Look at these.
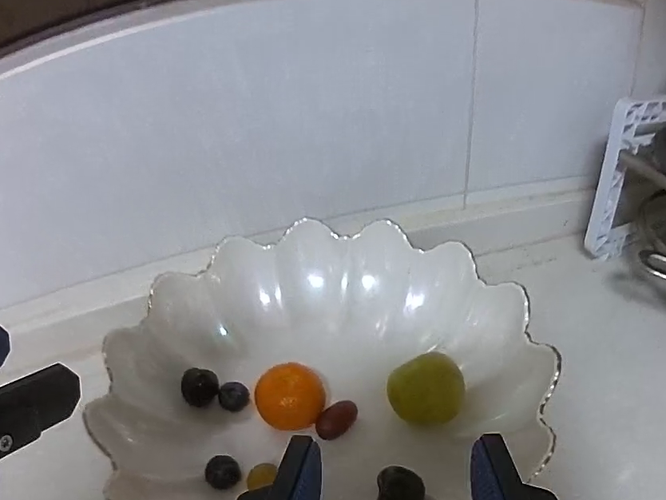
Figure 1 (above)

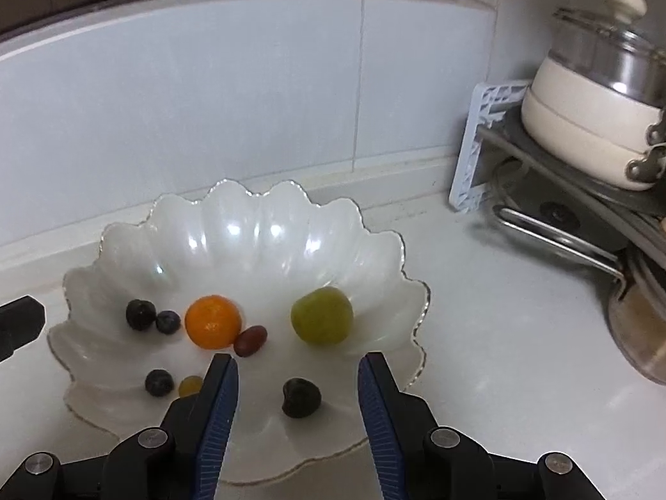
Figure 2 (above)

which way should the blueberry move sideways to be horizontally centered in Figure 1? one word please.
right

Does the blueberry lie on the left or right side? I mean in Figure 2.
left

